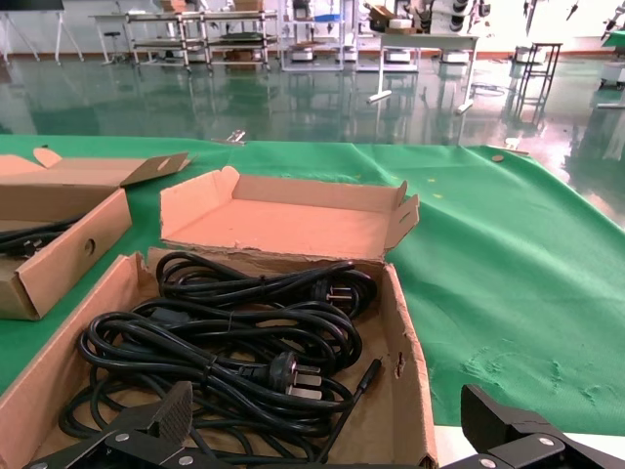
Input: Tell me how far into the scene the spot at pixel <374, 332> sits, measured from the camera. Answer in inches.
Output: 13.0in
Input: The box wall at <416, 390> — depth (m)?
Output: 0.221m
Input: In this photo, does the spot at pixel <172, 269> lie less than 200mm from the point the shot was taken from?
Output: no
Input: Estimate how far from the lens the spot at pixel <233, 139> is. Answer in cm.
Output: 75.0cm
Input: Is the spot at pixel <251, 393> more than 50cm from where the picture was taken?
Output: no
